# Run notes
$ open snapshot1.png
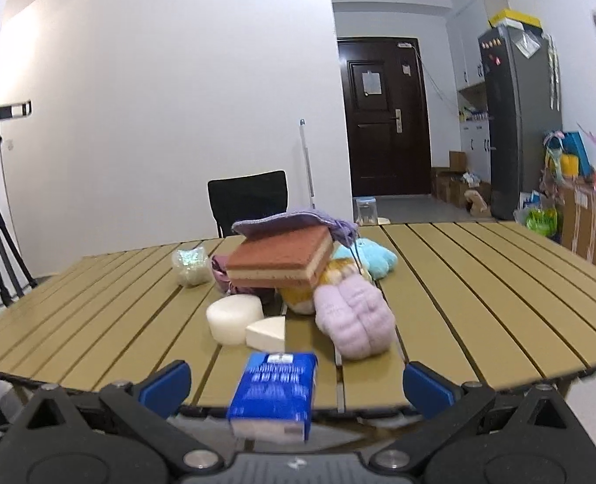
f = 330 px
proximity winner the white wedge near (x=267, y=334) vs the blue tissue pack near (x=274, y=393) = The blue tissue pack
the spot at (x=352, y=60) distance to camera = 363 cm
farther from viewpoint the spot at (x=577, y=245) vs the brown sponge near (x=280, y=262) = The spot at (x=577, y=245)
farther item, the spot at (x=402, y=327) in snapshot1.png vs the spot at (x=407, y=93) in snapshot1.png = The spot at (x=407, y=93) in snapshot1.png
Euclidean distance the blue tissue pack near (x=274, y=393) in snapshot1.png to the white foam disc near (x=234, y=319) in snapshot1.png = 12 cm
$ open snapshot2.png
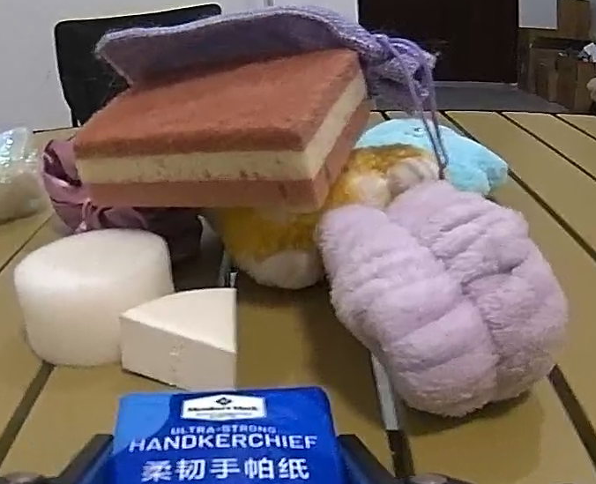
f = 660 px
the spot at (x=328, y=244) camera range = 21 cm
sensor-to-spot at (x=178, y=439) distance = 12 cm
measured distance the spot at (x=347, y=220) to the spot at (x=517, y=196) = 20 cm
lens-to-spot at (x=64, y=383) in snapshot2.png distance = 21 cm
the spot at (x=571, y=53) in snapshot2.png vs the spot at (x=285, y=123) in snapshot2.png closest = The spot at (x=285, y=123) in snapshot2.png
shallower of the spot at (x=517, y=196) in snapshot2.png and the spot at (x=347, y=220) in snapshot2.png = The spot at (x=347, y=220) in snapshot2.png
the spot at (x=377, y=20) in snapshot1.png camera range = 343 cm
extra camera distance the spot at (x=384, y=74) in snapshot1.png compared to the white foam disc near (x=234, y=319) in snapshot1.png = 333 cm
